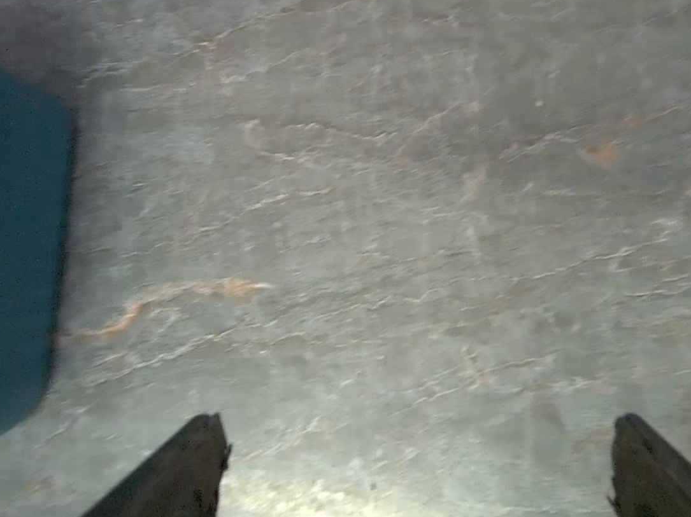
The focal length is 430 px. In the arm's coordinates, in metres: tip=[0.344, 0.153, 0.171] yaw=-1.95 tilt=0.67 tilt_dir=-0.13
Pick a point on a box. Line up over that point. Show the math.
Box: pixel (13, 240)
Where the gripper would land: (463, 346)
Error right in the image: about -0.265 m
Error up in the image: about 0.054 m
Image right, in the arm's axes = (cos(yaw), sin(yaw)) = (cos(-1.95), sin(-1.95)) = (-0.370, -0.929)
Image up, in the arm's axes = (-sin(yaw), cos(yaw)) = (0.929, -0.370)
Move = error right * image right + error up * image up = -0.265 * (-0.370, -0.929) + 0.054 * (0.929, -0.370) = (0.148, 0.226) m
New position = tip + move = (0.344, 0.153) + (0.148, 0.226) = (0.492, 0.379) m
Length of the move = sqrt(0.148^2 + 0.226^2) = 0.270 m
Lined up before the move (within 0.02 m)? 0.270 >= 0.02, so no
